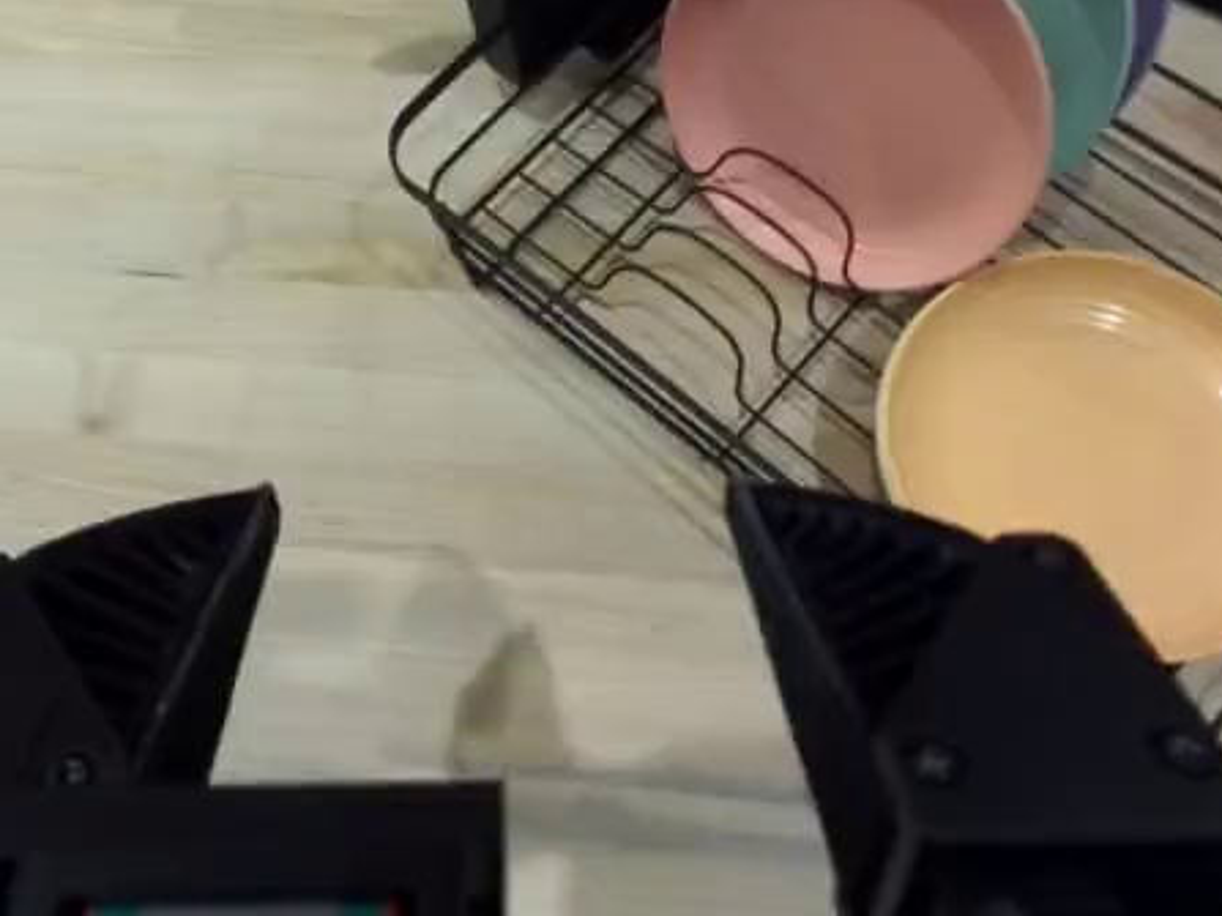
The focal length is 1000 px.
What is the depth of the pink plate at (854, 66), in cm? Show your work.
Actual size ≈ 16.8 cm
Edge pixels: (668, 110), (1051, 110)
Size in the image = 1051 - 668 = 383 px
Depth = focal length * actual size / size in the image = 1000 * 16.8 / 383 = 43.9 cm
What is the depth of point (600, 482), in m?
0.469
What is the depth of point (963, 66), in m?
0.390
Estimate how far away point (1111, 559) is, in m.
0.413
